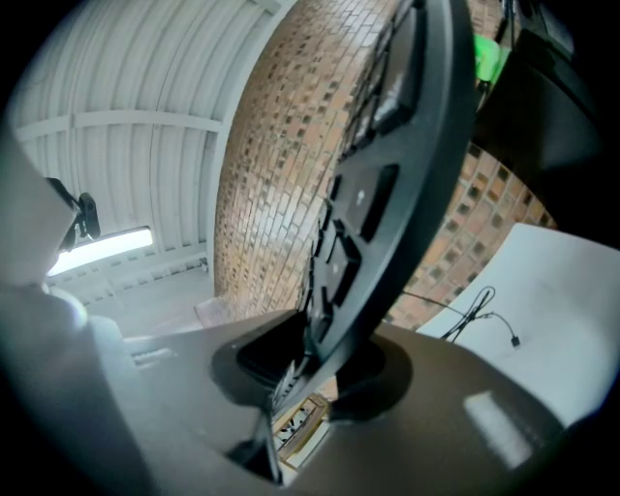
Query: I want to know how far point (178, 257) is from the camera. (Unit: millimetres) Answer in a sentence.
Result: Point (178, 257) lies at roughly 1583 mm from the camera.
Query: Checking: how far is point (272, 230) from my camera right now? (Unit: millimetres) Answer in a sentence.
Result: Point (272, 230) is at a depth of 850 mm.
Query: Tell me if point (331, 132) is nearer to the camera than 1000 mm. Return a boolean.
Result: True
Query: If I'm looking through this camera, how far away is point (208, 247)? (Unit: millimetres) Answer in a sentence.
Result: Point (208, 247) lies at roughly 1710 mm from the camera.
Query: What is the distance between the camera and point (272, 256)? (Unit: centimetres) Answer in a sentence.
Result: In camera coordinates, point (272, 256) has a depth of 90.2 cm.
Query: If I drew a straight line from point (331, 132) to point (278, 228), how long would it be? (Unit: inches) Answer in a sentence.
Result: Between point (331, 132) and point (278, 228), the distance is 21.7 in.
